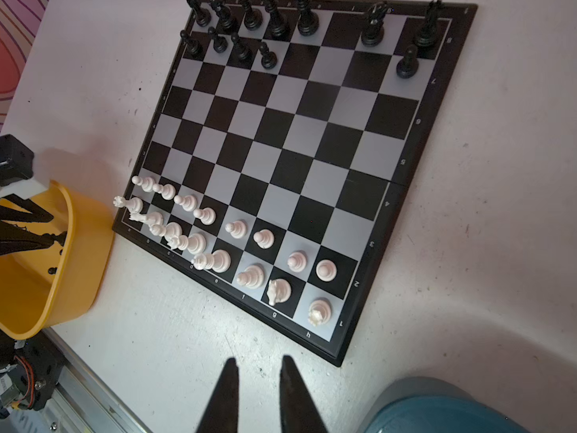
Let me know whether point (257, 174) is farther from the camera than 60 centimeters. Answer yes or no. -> No
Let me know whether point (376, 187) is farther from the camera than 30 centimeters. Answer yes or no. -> No
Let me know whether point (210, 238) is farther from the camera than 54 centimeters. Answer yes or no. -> No
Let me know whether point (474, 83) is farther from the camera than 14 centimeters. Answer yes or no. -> Yes
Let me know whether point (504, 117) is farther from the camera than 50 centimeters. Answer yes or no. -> No
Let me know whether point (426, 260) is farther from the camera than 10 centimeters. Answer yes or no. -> Yes
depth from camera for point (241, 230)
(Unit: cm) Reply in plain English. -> 24.3 centimeters or so.
